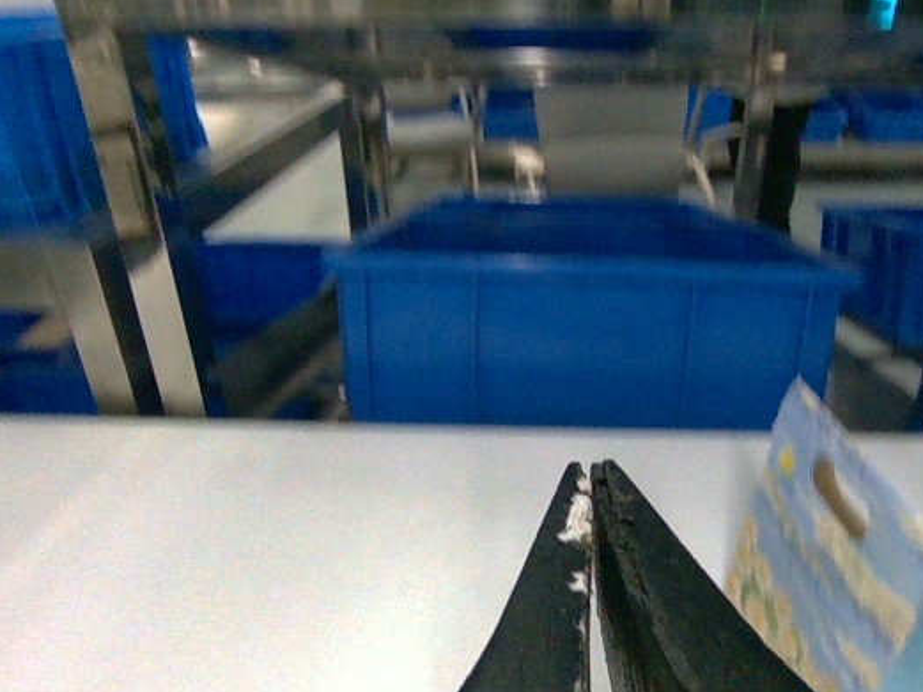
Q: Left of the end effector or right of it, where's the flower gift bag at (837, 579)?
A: right
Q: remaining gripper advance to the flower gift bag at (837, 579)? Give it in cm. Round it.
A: about 14 cm
